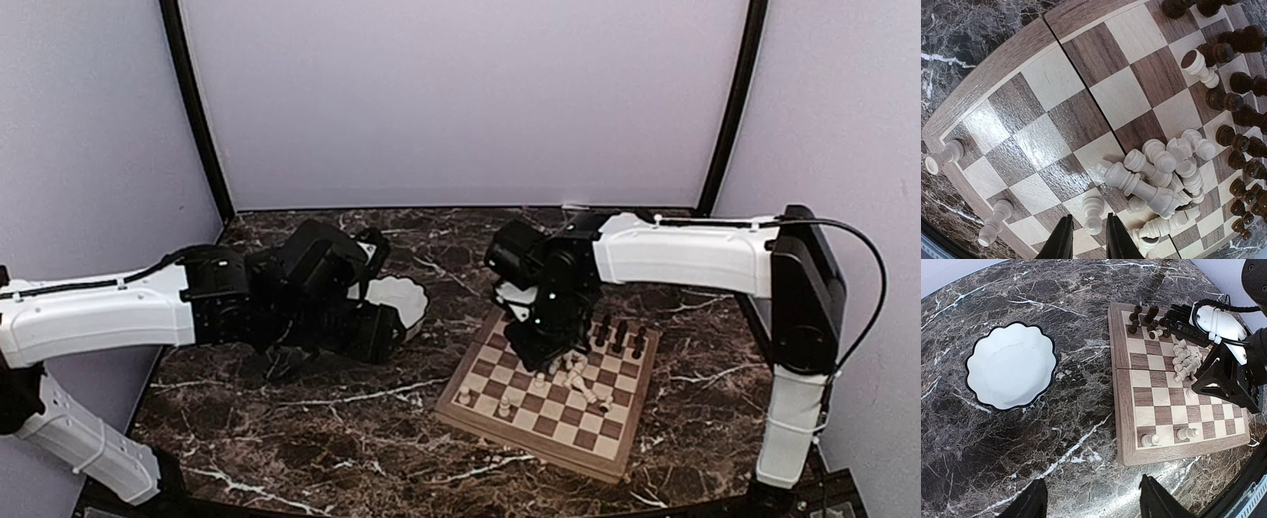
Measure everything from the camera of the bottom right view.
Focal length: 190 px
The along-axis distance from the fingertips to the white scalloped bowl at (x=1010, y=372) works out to 19.6 centimeters.
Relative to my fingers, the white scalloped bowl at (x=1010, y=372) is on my left.
